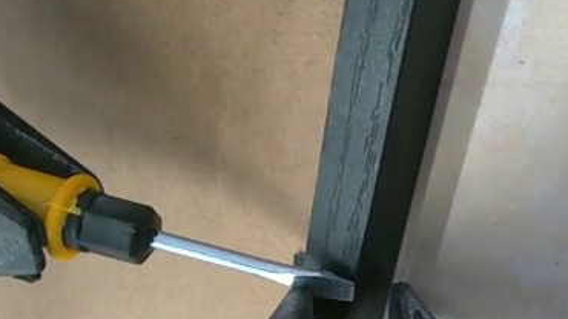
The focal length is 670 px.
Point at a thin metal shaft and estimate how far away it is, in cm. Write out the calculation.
Position in the image: (323, 284)
Edges: (153, 243), (354, 292)
Apparent size = √((354 - 153)² + (292 - 243)²) = 207 px
True size ≈ 4.6 cm
Distance from the camera = focal length × true size / apparent size = 670 × 4.6 / 207 = 14.9 cm
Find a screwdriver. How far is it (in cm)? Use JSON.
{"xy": [105, 224], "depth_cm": 13.9}
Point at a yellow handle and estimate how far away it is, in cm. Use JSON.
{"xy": [46, 194], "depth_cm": 13.8}
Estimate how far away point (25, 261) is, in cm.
13.5
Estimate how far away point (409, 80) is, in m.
0.119
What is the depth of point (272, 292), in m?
0.169
